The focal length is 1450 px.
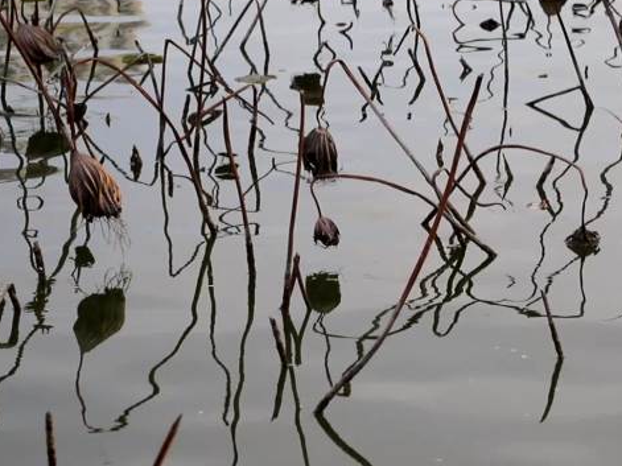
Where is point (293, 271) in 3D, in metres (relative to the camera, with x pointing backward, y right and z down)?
(-2.76, -0.03, 0.07)

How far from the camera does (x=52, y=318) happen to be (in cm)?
286

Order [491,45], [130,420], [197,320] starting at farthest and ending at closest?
[491,45]
[197,320]
[130,420]

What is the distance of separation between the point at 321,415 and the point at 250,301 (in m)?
0.59

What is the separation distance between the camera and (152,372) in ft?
8.52

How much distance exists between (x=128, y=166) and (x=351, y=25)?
7.91ft

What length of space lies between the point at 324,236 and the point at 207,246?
49cm

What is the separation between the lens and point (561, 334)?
9.01 feet

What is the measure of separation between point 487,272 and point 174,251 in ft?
2.34

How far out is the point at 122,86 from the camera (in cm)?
504

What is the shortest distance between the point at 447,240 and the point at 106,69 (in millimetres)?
2491

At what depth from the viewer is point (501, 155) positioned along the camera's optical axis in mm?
4088

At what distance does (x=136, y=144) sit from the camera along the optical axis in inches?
167

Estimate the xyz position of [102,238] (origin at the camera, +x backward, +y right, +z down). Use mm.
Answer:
(-3371, -483, 12)

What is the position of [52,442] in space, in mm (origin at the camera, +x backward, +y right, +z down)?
(-1898, -337, 274)

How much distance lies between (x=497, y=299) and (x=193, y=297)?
0.63 meters

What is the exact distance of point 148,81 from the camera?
17.0ft

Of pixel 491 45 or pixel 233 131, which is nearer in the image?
pixel 233 131

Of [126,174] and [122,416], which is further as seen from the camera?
[126,174]

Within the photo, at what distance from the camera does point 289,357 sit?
267 centimetres

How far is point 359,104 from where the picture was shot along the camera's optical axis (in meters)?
4.74

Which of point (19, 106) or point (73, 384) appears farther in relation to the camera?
point (19, 106)

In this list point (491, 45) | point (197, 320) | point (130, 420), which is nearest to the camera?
point (130, 420)
